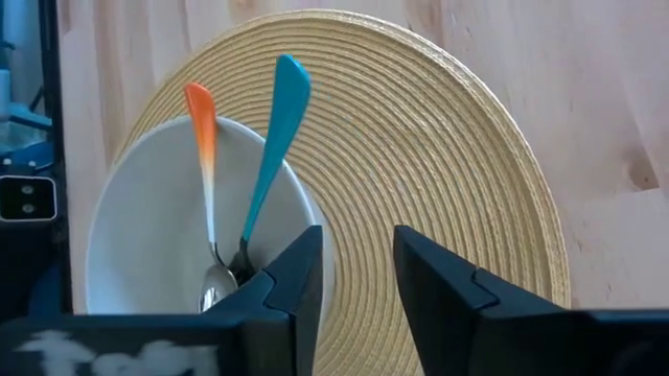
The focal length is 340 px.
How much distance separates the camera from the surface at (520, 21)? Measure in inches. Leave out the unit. 7.1
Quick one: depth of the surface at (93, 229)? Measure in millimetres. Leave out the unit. 211
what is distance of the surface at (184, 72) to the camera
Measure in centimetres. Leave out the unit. 28.4
